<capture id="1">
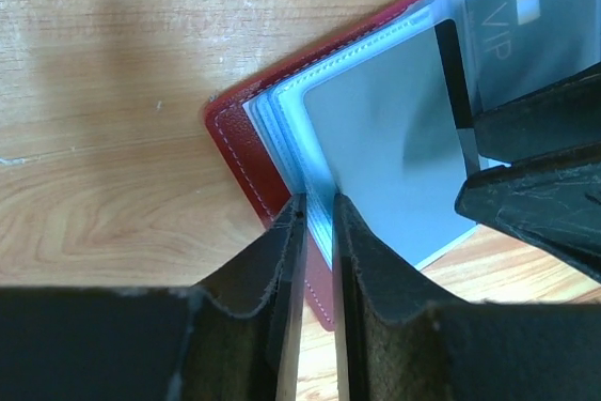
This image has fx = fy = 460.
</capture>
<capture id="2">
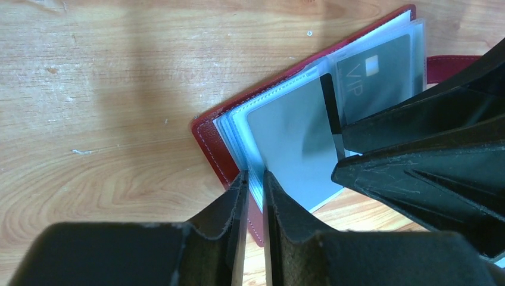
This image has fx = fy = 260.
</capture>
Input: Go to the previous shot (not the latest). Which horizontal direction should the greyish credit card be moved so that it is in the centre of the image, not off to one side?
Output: Left.
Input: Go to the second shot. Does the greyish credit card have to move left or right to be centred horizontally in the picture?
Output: Left.
